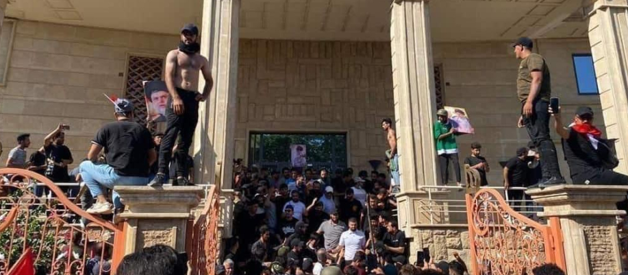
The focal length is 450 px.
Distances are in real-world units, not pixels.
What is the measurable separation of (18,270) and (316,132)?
10.3m

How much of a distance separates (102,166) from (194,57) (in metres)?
1.43

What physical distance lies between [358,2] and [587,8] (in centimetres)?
530

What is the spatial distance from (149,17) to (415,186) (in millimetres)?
8585

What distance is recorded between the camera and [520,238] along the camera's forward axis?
444 cm

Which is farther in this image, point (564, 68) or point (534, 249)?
point (564, 68)

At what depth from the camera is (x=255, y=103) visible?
525 inches

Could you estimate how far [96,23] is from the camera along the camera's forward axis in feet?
41.2

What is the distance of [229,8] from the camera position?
8891mm

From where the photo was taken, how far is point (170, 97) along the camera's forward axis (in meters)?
4.34

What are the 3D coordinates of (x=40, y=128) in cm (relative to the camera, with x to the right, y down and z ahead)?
(-727, -24, 1187)

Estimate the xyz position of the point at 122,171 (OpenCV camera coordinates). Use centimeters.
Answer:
(-186, 33, 433)

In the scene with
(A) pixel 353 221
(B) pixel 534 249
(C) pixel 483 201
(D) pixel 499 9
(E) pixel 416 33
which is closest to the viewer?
(B) pixel 534 249

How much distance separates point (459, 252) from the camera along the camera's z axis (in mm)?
7866

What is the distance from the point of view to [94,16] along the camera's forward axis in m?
12.1

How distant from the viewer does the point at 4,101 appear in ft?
38.6

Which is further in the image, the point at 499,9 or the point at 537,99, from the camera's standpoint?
the point at 499,9

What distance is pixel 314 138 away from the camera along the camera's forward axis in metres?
13.6

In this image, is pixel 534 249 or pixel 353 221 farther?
pixel 353 221

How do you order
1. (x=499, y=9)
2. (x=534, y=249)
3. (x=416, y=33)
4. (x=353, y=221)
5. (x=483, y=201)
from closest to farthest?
(x=534, y=249) → (x=483, y=201) → (x=353, y=221) → (x=416, y=33) → (x=499, y=9)

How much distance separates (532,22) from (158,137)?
10.7m

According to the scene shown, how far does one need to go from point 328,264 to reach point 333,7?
23.0 feet

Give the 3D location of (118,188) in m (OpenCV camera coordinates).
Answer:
(-1.61, 0.42, 3.67)
